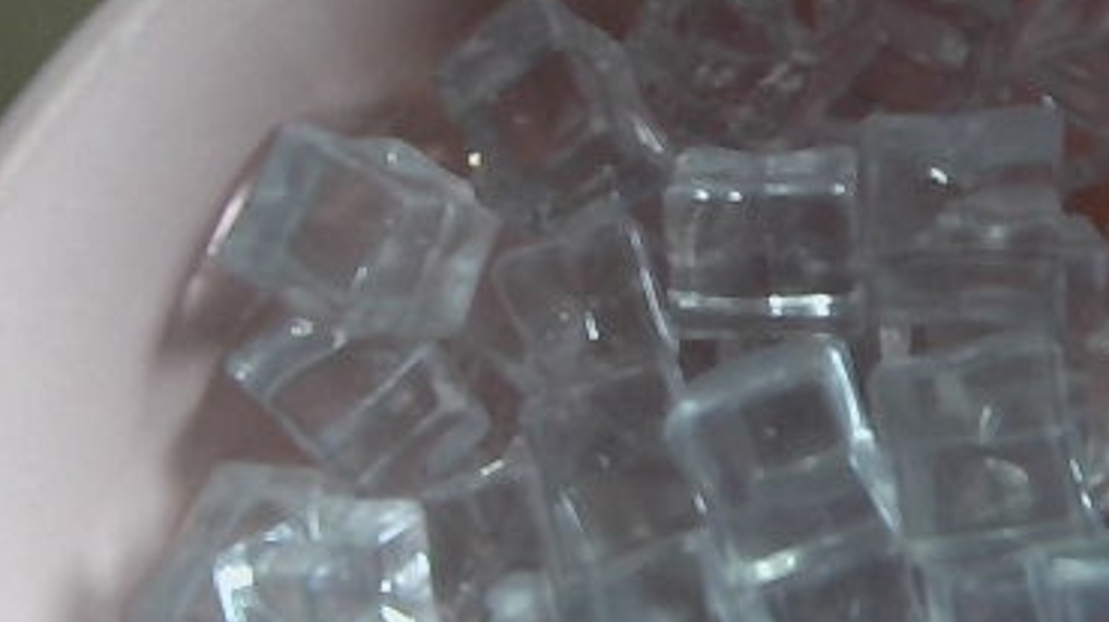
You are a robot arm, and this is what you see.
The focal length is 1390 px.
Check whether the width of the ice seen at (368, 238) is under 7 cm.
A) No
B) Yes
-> B
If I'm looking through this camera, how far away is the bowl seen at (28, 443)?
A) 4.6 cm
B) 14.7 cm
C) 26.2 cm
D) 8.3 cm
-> B
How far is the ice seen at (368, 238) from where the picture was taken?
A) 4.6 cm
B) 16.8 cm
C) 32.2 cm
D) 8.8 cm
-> B
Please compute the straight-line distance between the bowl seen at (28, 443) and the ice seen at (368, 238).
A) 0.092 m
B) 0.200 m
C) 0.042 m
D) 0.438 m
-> C
